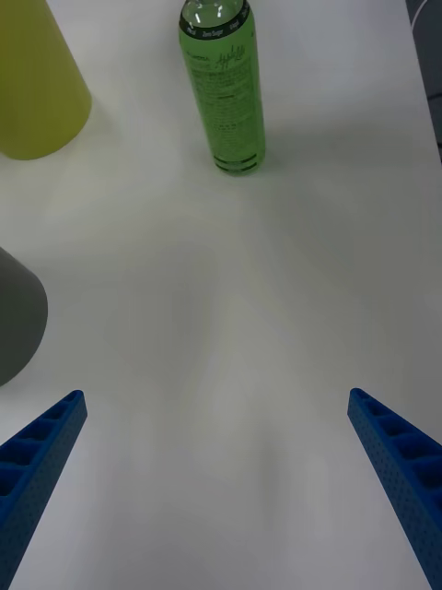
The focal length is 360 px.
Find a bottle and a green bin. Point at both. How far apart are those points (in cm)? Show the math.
Bottle: at (225, 88), depth ≈ 30.8 cm
Green bin: at (37, 84), depth ≈ 41.6 cm
Gap in the image plane ≈ 22.7 cm
Depth gap = 41.6 − 30.8 = 10.8 cm
Total distance = √(gap in the image plane² + depth gap²) = √(22.7² + 10.8²) = 25.1 cm
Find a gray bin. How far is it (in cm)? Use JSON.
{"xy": [17, 318], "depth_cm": 35.7}
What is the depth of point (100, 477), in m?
0.329
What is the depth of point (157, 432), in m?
0.332
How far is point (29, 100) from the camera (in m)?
0.421
